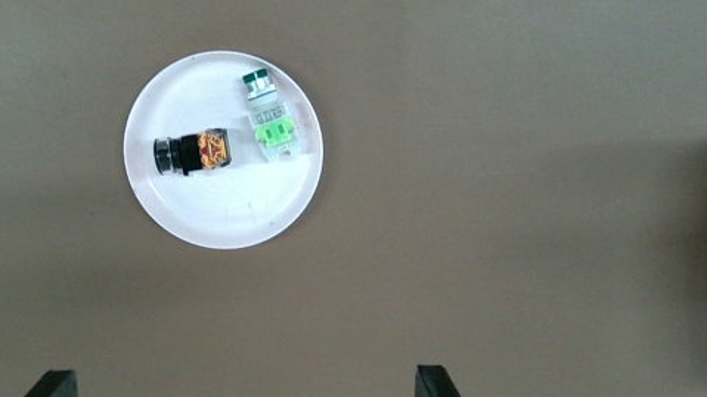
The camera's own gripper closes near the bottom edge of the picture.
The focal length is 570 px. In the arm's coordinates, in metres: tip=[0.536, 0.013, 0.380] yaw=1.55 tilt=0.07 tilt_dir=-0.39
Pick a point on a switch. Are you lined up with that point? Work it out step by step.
Switch: pixel (192, 152)
Where the gripper would land: (286, 166)
Offset right in the image ≈ -0.084 m
Offset up in the image ≈ 0.017 m
Image right, in the arm's axes = (cos(yaw), sin(yaw)) = (cos(1.55), sin(1.55)) = (0.021, 1.000)
Image up, in the arm's axes = (-sin(yaw), cos(yaw)) = (-1.000, 0.021)
Move = offset right × image right + offset up × image up = -0.084 × (0.021, 1.000) + 0.017 × (-1.000, 0.021) = (-0.019, -0.084) m
Target = tip + move = (0.536, 0.013) + (-0.019, -0.084) = (0.517, -0.071) m
Distance to move = √((-0.019)² + (-0.084)²) = 0.086 m
Lined up (within 0.02 m)? 0.086 ≥ 0.02, so no
